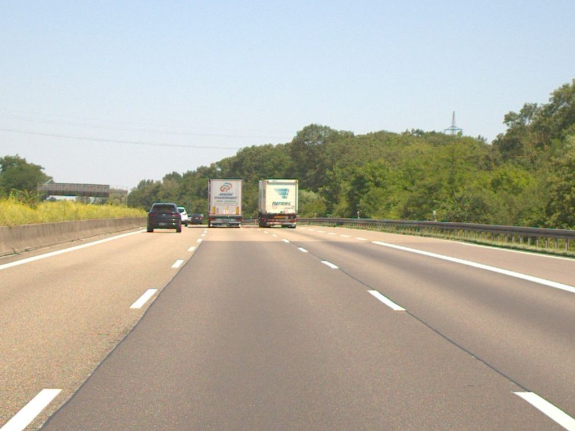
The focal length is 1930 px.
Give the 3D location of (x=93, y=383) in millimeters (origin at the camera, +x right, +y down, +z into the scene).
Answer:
(-1588, 1371, 15828)

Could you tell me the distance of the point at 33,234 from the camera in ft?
197

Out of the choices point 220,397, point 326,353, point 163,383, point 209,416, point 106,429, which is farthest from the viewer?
point 326,353

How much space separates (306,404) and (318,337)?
715 centimetres

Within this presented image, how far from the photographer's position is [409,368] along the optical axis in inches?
701

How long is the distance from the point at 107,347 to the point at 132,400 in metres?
4.84

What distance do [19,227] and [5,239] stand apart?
339 cm

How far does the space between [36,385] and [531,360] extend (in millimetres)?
5302

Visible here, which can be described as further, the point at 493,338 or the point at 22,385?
the point at 493,338

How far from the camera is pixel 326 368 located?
57.9 ft

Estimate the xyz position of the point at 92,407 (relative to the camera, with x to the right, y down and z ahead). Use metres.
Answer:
(-1.42, 1.39, 14.13)

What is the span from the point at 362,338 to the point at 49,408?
766 centimetres

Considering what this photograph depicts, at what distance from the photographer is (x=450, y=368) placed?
58.7 feet

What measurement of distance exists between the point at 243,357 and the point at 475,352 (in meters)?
2.52

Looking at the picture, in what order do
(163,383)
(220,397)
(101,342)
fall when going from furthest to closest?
1. (101,342)
2. (163,383)
3. (220,397)

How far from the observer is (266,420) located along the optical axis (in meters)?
13.4

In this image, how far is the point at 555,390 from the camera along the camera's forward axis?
15814 millimetres

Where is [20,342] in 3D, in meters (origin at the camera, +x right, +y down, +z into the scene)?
(-2.84, 1.34, 20.49)

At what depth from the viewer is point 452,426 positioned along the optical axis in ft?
43.1

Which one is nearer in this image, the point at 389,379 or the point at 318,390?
the point at 318,390

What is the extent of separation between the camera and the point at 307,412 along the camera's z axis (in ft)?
45.6

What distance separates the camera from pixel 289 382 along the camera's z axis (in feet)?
53.2

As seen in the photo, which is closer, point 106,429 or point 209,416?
point 106,429
